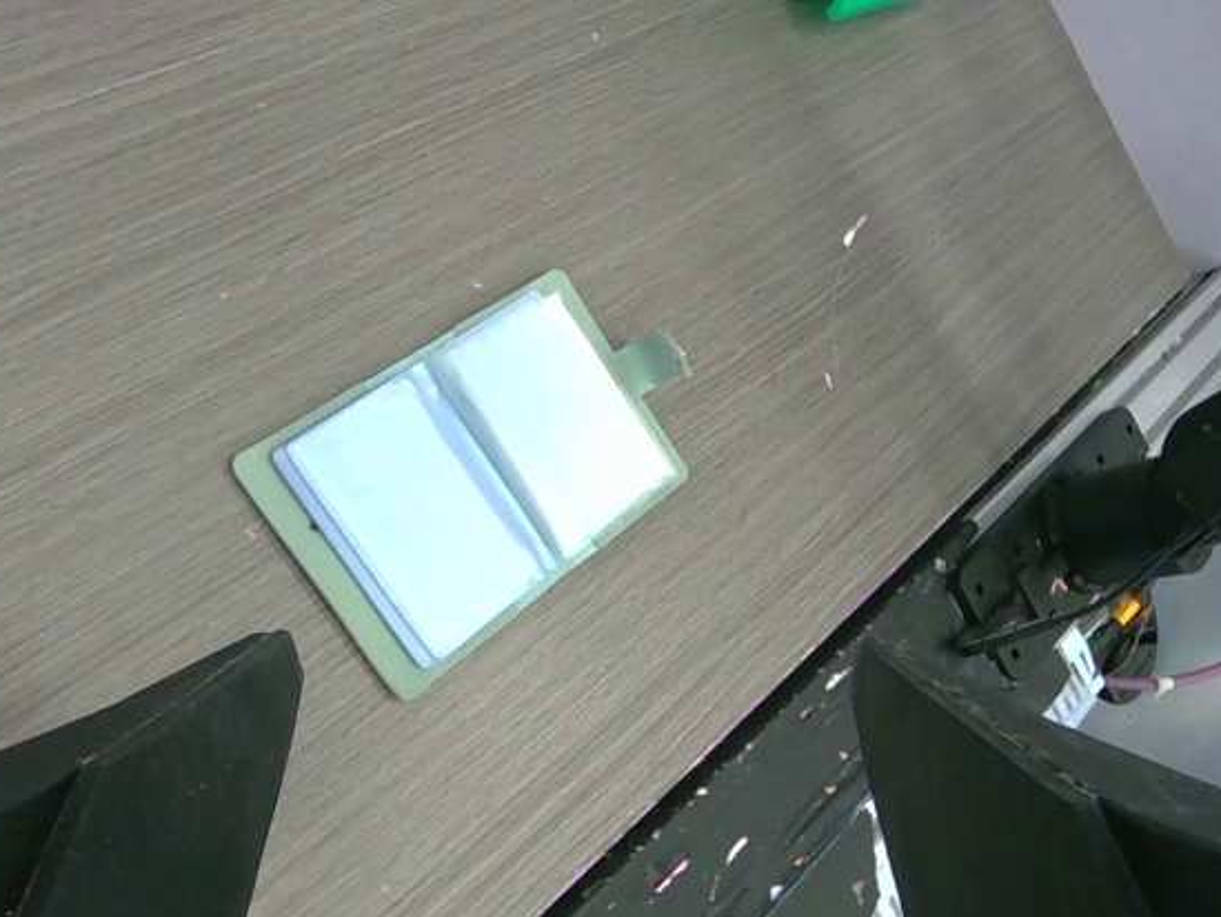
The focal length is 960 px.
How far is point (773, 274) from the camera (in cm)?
46.7
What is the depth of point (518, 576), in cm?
36.3
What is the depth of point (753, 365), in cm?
45.2
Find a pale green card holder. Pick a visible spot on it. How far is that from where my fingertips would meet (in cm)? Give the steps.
Where the fingertips would meet: pixel (570, 653), depth ≈ 14.9 cm
Pale green card holder: pixel (647, 365), depth ≈ 40.7 cm
Forward = object depth - fingertip depth = 40.7 - 14.9 = 25.8 cm
Right of the fingertips ≈ 2.7 cm
Down from the fingertips ≈ -9.0 cm
Straight-line distance = sqrt(forward^2 + right^2 + down^2) = sqrt(25.8^2 + 2.7^2 + (-9.0)^2) = 27.5 cm
